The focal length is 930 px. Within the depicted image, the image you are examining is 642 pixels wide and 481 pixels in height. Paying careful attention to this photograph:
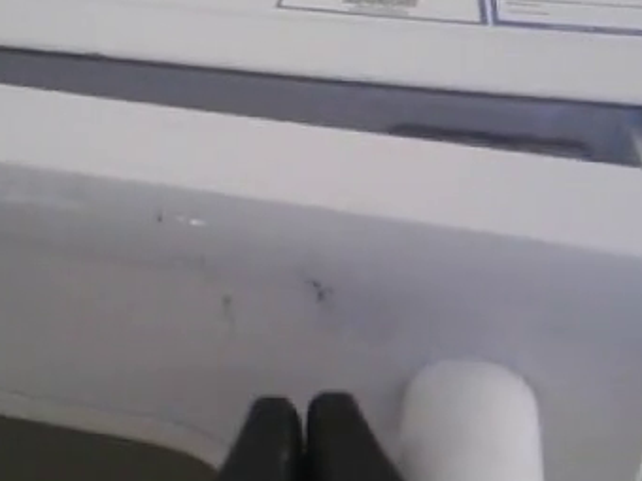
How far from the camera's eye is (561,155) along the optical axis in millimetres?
163

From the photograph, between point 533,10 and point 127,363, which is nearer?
point 127,363

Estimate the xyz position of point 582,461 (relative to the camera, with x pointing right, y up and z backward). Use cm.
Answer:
(3.8, -3.2, -14.0)

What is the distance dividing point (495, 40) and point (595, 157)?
0.039 meters

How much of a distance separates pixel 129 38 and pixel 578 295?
10.1cm

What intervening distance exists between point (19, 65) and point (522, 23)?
0.103 meters

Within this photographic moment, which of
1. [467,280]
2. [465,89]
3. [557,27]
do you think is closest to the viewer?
[467,280]

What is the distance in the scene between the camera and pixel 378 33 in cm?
18.9

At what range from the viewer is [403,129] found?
0.552ft

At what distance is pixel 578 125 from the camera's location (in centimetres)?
16.4

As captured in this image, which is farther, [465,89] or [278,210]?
[465,89]

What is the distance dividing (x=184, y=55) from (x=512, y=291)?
0.266 ft

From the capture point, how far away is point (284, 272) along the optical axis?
0.129 metres

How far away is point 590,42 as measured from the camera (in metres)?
0.189

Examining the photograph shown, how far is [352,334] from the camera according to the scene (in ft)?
0.436

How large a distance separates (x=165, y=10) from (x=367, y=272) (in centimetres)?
9.3

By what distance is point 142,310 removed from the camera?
13.7cm

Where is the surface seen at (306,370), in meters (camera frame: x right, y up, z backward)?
(-0.002, -0.019, -0.137)

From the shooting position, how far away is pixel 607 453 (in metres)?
0.139

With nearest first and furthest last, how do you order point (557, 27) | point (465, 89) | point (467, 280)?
point (467, 280)
point (465, 89)
point (557, 27)

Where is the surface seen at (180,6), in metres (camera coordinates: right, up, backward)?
(-0.030, 0.050, -0.197)

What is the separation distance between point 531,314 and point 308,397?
35 millimetres

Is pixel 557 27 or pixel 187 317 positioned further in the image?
pixel 557 27
